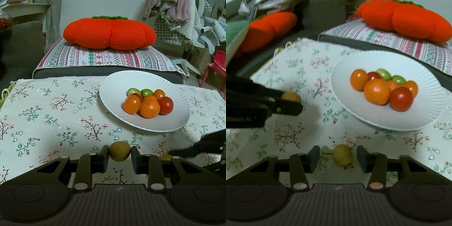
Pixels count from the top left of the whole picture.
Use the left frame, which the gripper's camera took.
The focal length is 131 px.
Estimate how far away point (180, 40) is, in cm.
98.4
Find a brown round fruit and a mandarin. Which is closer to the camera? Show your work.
Brown round fruit: pixel (120, 151), depth ~ 13.9 cm
Mandarin: pixel (149, 107), depth ~ 24.9 cm
Compare the depths: 13.9 < 24.9
Answer: brown round fruit
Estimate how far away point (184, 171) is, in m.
0.07
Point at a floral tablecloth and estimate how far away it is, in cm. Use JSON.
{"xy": [42, 111], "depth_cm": 25.4}
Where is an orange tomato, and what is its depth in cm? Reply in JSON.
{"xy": [131, 104], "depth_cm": 24.4}
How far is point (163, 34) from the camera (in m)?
1.05
